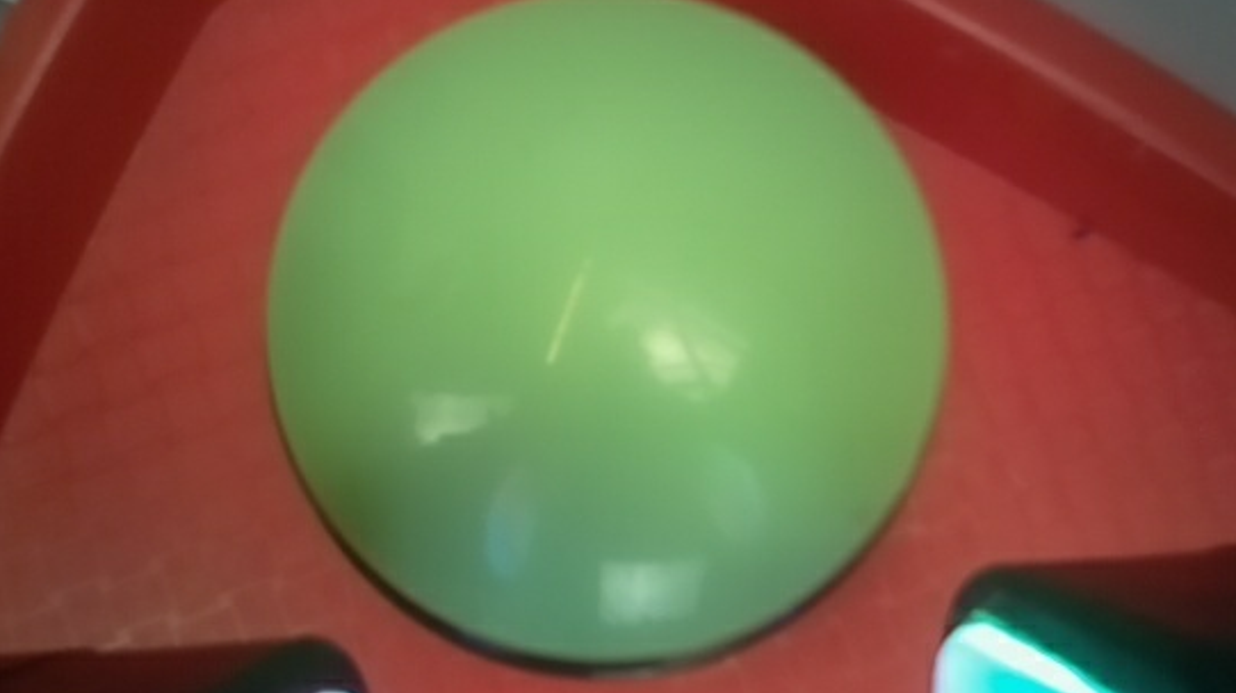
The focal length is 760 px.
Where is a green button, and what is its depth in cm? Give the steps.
Pixel: (605, 315)
Edge pixels: (267, 328), (947, 328)
Size in the image = 947 - 267 = 680 px
Actual size ≈ 6.9 cm
Distance from the camera = focal length × actual size / size in the image = 760 × 6.9 / 680 = 7.7 cm
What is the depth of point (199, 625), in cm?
10.2
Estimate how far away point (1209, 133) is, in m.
0.101
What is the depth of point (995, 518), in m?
0.112
